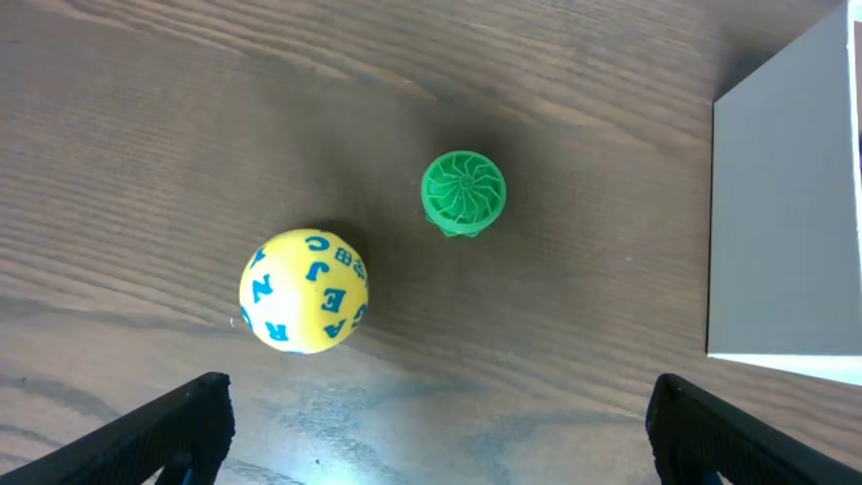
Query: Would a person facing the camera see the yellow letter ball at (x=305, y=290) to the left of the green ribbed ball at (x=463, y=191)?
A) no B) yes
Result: A
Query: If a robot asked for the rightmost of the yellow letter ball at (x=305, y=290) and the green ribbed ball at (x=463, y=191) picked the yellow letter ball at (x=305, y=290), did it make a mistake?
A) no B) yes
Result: B
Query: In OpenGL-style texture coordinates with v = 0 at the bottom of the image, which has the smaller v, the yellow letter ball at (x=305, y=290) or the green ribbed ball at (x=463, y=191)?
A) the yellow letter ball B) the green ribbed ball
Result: A
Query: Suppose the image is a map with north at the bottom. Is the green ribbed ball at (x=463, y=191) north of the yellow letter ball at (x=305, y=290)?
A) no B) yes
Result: A
